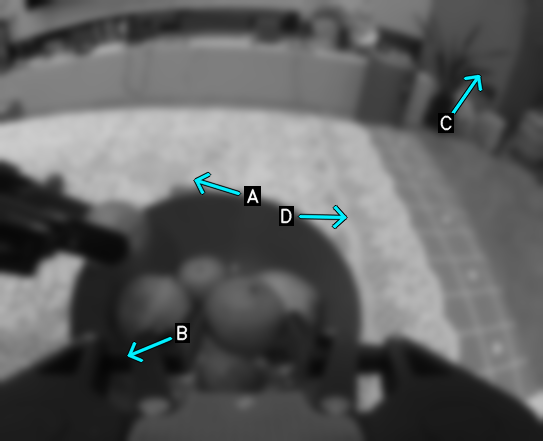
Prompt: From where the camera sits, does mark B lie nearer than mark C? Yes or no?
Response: yes

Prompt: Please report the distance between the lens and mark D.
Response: That's 37.3 centimeters.

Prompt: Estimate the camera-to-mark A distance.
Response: That's 39.6 centimeters.

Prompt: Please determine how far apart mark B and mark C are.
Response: ~235.1 centimeters

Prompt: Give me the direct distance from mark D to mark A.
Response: It comes to 19.5 centimeters.

